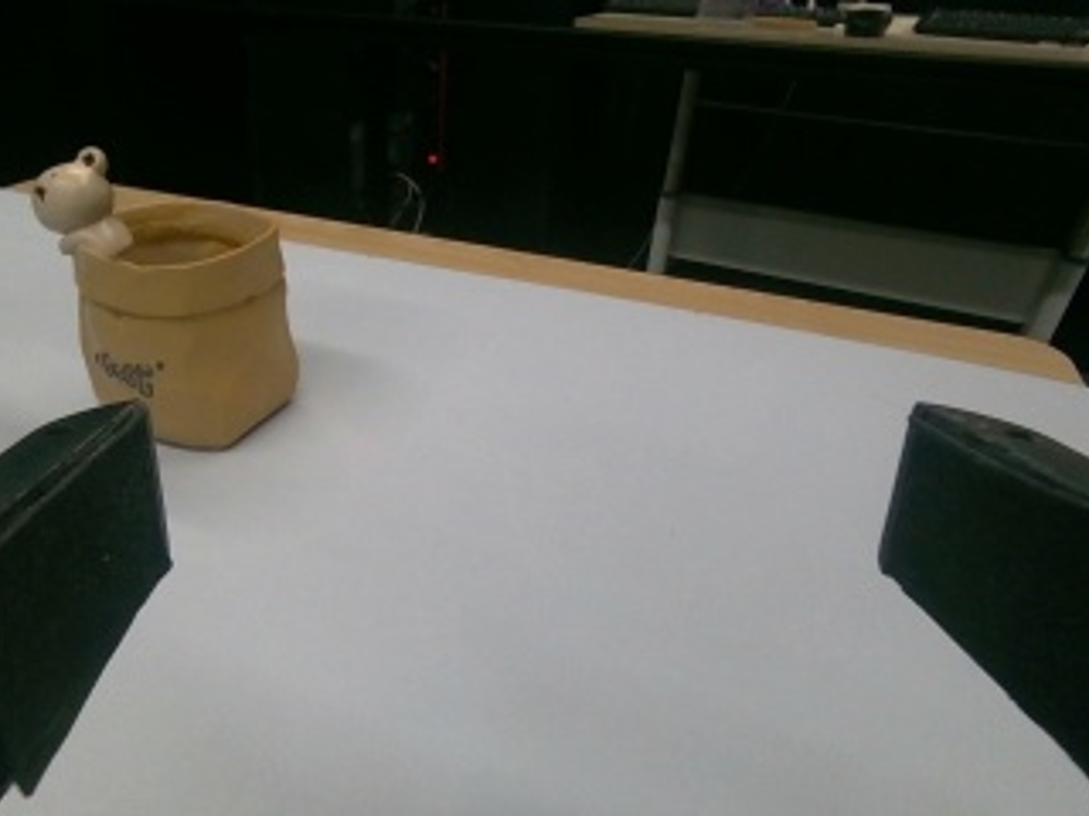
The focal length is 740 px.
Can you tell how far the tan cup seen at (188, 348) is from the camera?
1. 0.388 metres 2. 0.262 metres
2. 0.262 metres

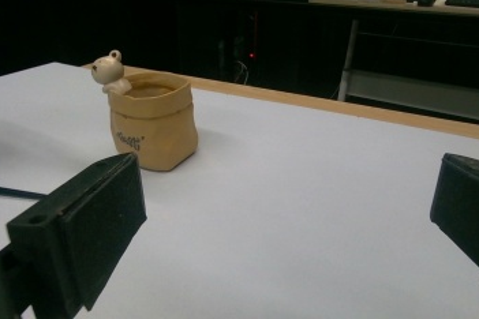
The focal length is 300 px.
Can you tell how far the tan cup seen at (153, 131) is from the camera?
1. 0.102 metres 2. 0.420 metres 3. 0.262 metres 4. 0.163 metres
3. 0.262 metres

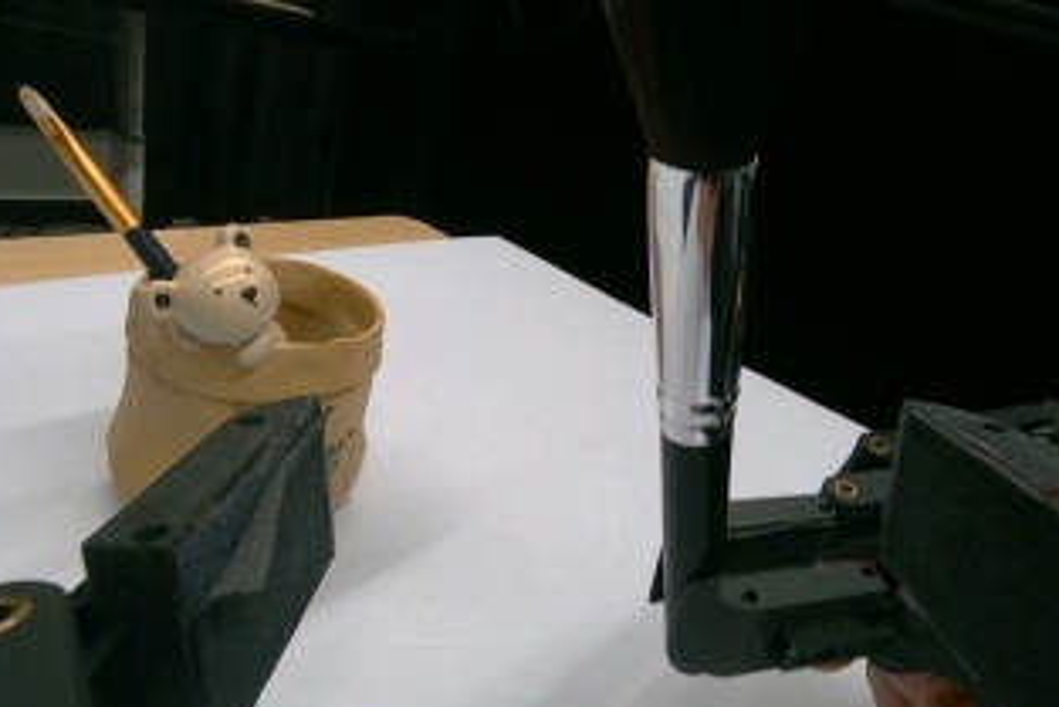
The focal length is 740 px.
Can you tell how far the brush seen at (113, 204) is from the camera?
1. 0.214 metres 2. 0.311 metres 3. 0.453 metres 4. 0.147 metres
1. 0.214 metres

